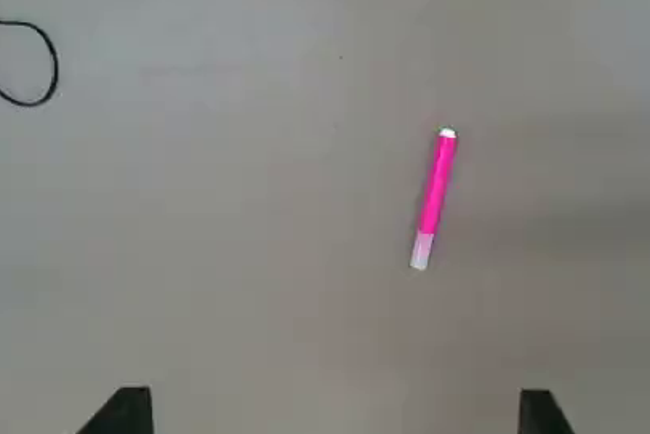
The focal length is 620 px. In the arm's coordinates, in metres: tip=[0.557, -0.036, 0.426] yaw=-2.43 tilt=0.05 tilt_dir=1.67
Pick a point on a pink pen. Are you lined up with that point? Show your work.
Pink pen: at (445, 136)
Where the gripper would land: (383, 177)
Gap right in the picture ≈ 0.056 m
Gap up in the picture ≈ 0.037 m
Picture right, in the arm's axes = (cos(yaw), sin(yaw)) = (cos(-2.43), sin(-2.43)) = (-0.757, -0.653)
Picture up, in the arm's axes = (-sin(yaw), cos(yaw)) = (0.653, -0.757)
Move = gap right * picture right + gap up * picture up = 0.056 * (-0.757, -0.653) + 0.037 * (0.653, -0.757) = (-0.018, -0.065) m
Goal = tip + move = (0.557, -0.036) + (-0.018, -0.065) = (0.539, -0.101) m
Distance to move = sqrt((-0.018)^2 + (-0.065)^2) = 0.067 m
Lined up (within 0.02 m)? 0.067 >= 0.02, so no
